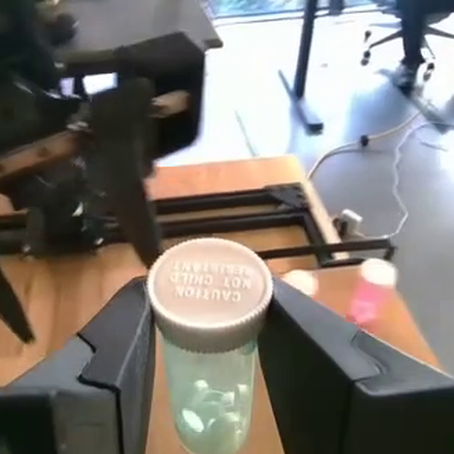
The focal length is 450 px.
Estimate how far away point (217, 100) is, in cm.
272.0
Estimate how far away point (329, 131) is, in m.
2.414
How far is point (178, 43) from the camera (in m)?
0.207
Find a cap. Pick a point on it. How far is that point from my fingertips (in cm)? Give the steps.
Where the fingertips would meet: pixel (210, 293), depth ≈ 10.9 cm
Cap: pixel (210, 288), depth ≈ 9.3 cm
Forward = object depth − fingertip depth = 9.3 − 10.9 = -1.6 cm
Right of the fingertips ≈ -0.2 cm
Down from the fingertips ≈ -0.4 cm
Straight-line distance = √(forward² + right² + down²) = √((-1.6)² + (-0.2)² + (-0.4)²) = 1.7 cm
